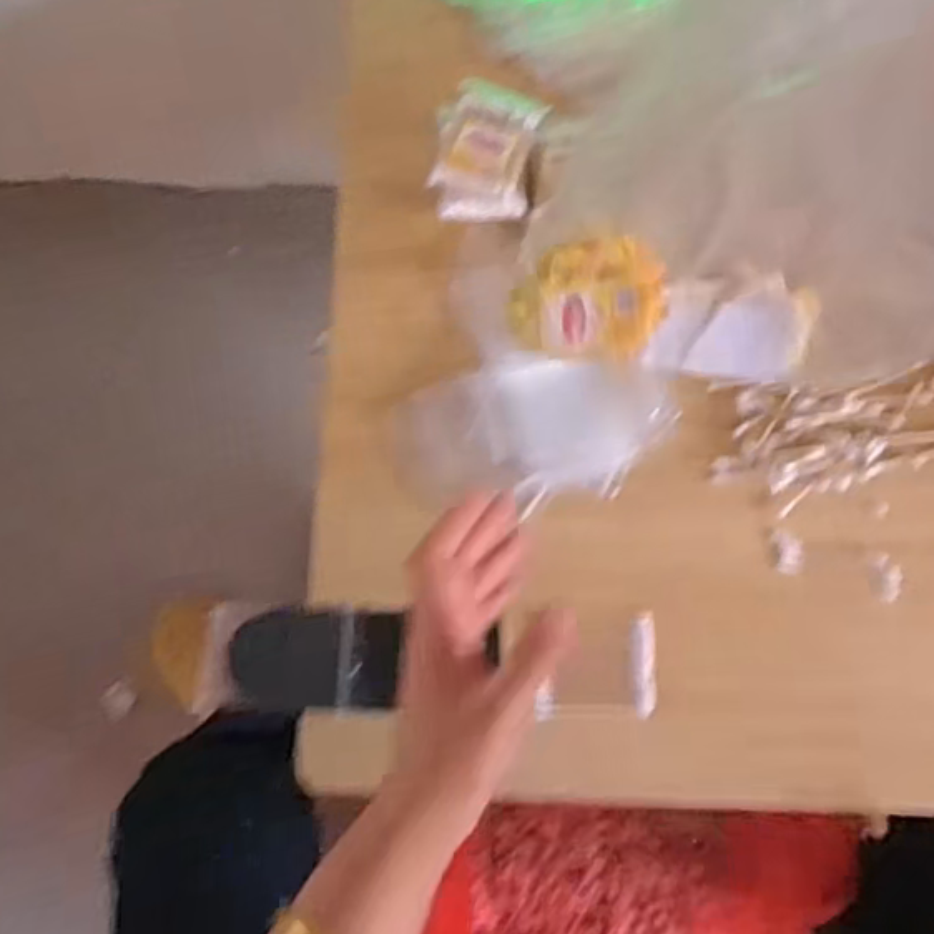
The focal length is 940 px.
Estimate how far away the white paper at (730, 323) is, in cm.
39.2
